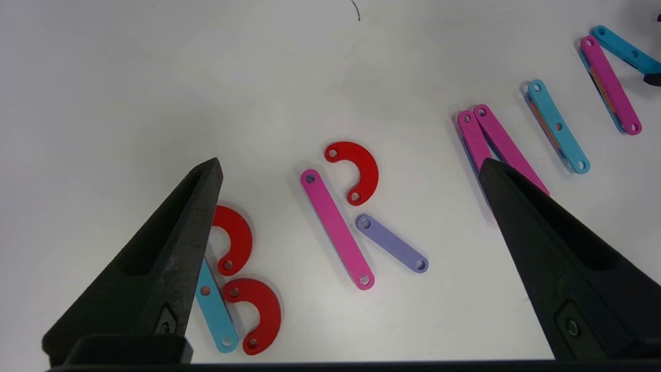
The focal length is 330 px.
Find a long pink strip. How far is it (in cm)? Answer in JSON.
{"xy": [494, 130], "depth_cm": 36.3}
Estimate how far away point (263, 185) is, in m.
0.34
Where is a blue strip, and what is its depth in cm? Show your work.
Pixel: (577, 159)
Opposite edges: (531, 81), (584, 172)
Size in pixels = √((584 − 531)² + (172 − 81)²) = 105 px
True size ≈ 11.8 cm
Distance from the camera = focal length × true size / size in pixels = 330 × 11.8 / 105 = 37.1 cm
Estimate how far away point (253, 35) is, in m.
0.36
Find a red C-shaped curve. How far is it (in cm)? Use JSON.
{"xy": [345, 150], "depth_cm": 35.0}
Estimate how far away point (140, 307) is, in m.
0.07
